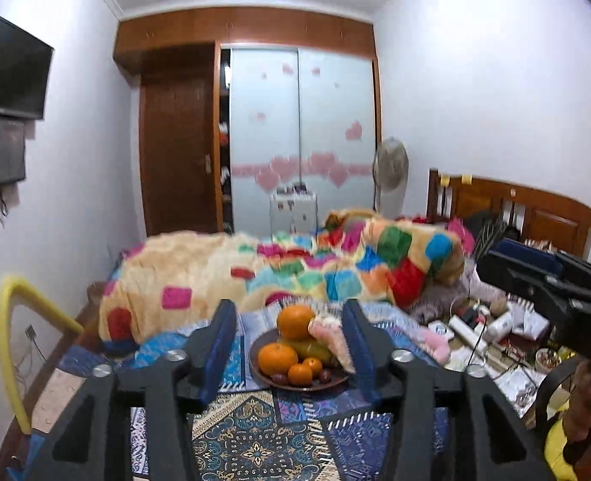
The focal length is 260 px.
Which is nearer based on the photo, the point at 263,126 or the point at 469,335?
the point at 469,335

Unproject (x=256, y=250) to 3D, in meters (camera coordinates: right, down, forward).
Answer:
(-0.169, 0.042, 1.134)

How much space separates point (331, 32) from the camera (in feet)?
6.265

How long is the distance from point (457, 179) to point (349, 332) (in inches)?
69.02

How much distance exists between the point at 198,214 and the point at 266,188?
932 mm

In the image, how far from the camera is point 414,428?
45 mm

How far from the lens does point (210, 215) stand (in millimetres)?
2722

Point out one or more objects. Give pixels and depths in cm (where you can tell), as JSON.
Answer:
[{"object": "yellow-green fruit", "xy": [311, 347], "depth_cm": 40.2}, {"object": "brown plate", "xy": [266, 380], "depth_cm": 34.7}, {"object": "yellow padded rail", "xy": [4, 335]}, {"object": "rumpled multicoloured blanket", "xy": [272, 279], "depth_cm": 76.9}, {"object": "blue patterned cloth", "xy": [256, 445], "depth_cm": 24.9}, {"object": "big orange", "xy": [296, 321], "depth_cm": 40.5}]

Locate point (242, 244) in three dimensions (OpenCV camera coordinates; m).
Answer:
(-0.232, 0.016, 1.127)

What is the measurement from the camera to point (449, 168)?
153.3 centimetres

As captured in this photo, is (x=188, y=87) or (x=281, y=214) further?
(x=188, y=87)

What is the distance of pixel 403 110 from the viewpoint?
1.904 metres

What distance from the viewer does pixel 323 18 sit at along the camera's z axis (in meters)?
1.848

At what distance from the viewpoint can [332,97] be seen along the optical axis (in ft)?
6.994

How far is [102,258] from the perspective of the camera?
1681 millimetres

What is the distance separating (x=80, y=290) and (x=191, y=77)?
2.352 metres

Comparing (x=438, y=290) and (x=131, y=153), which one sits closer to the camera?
(x=438, y=290)

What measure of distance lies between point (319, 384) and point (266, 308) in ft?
1.075
